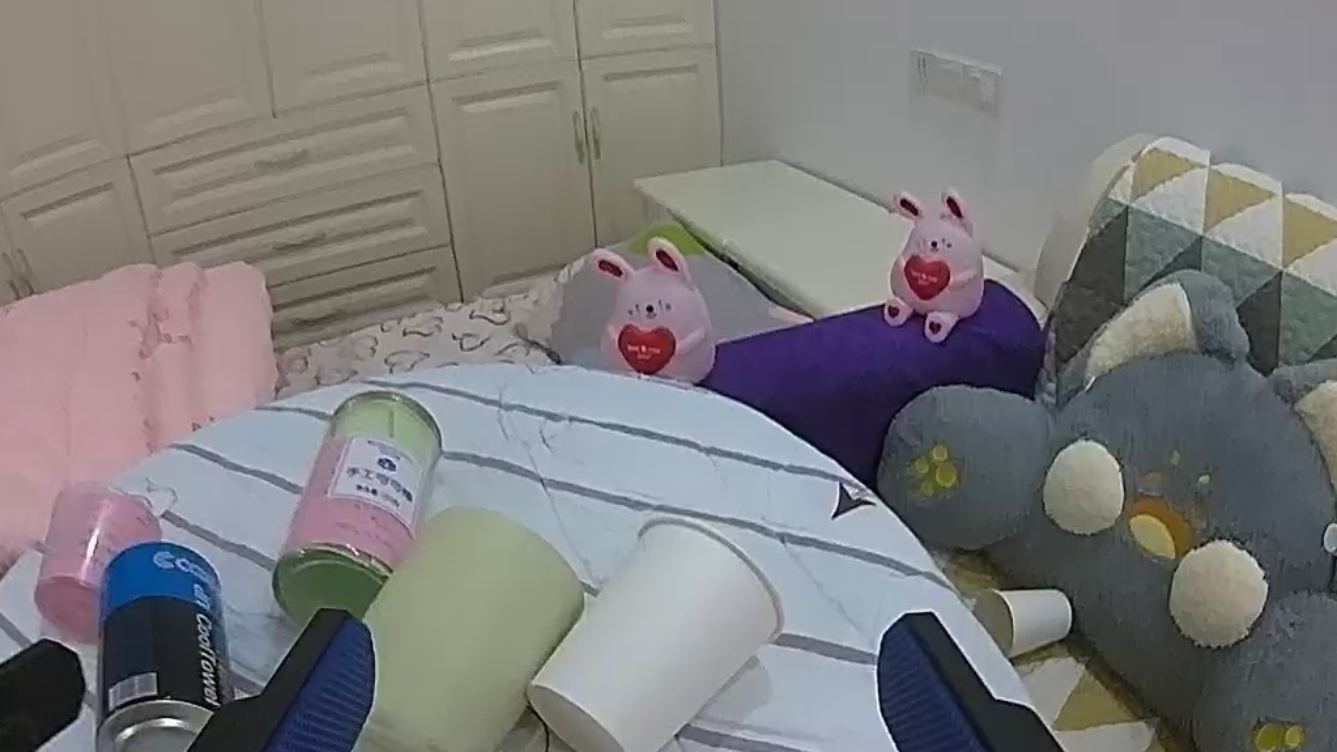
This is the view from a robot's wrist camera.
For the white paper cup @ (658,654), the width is 6.0 cm.
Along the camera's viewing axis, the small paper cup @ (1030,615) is 68.0 cm out.
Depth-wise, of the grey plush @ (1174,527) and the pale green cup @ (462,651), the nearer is the pale green cup.
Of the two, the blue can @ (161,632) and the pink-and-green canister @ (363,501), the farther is the pink-and-green canister.
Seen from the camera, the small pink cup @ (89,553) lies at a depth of 34.7 cm.
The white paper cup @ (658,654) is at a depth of 28.5 cm.
